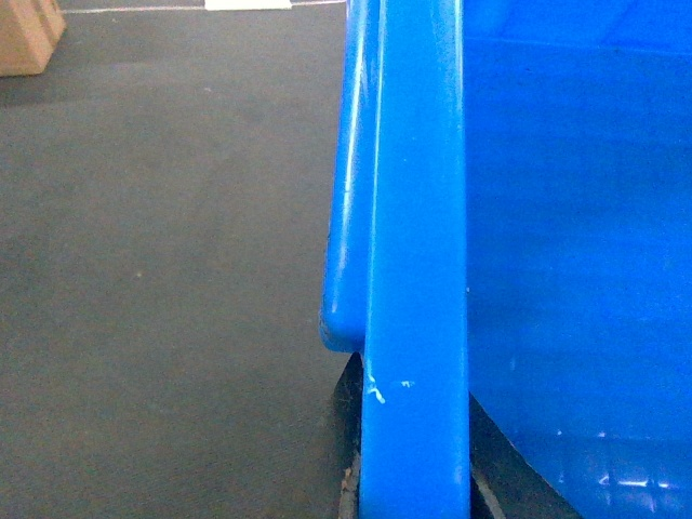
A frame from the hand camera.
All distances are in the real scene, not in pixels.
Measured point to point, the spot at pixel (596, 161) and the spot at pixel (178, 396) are 36.3cm apart.
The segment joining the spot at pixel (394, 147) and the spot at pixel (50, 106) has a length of 83.8cm.
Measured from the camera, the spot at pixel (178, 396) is 37.8cm away.
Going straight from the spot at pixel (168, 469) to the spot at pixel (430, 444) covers 34.6cm.
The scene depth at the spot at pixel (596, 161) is 25.1cm.
